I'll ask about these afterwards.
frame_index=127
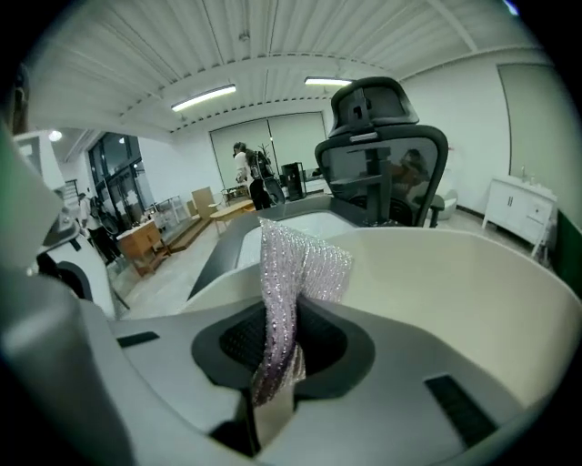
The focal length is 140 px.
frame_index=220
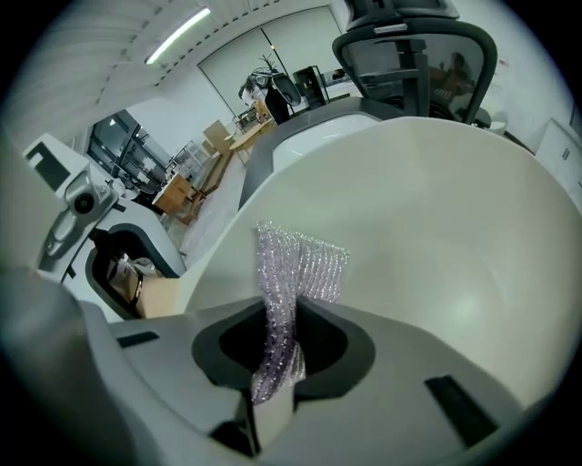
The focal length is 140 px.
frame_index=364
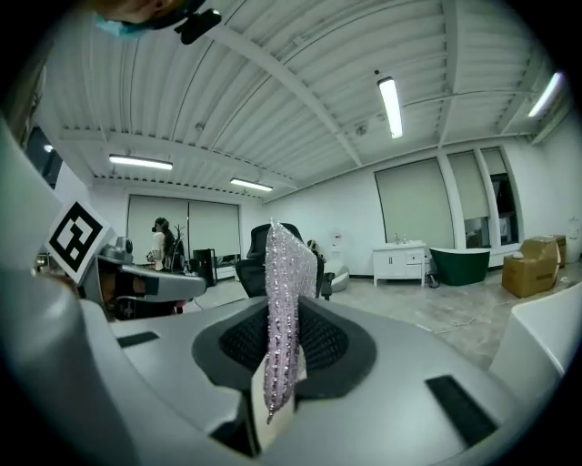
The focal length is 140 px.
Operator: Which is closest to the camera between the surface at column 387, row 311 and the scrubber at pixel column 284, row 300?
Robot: the scrubber at pixel column 284, row 300
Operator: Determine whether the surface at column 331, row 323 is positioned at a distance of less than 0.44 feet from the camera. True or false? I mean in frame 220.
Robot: true
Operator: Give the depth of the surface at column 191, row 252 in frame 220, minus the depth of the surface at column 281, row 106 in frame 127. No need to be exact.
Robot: -4 feet
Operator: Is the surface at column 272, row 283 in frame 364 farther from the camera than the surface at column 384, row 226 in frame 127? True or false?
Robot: false
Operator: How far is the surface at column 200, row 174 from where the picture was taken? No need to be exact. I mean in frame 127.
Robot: 11 feet
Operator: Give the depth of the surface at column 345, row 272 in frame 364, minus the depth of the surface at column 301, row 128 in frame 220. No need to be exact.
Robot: 8 feet
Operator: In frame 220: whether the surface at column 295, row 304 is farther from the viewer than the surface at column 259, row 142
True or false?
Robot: false
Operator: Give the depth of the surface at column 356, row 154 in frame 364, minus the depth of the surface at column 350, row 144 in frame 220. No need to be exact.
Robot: 8 feet
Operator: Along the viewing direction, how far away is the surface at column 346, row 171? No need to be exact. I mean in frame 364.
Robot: 10 feet
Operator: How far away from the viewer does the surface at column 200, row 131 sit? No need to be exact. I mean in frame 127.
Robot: 9 feet
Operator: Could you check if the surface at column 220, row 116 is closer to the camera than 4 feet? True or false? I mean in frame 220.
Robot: false
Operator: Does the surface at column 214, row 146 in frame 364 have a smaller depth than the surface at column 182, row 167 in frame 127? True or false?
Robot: true
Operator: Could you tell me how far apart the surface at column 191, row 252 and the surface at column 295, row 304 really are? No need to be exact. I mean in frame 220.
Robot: 8 feet
